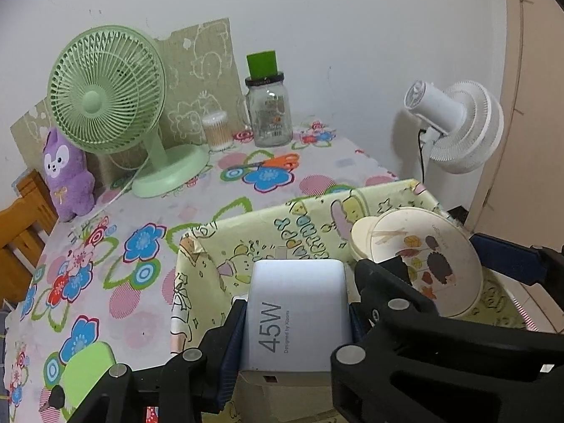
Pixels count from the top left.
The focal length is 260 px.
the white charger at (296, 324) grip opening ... 1.7 inches.
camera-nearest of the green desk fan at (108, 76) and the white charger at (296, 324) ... The white charger.
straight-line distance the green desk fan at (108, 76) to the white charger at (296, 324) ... 14.8 inches.
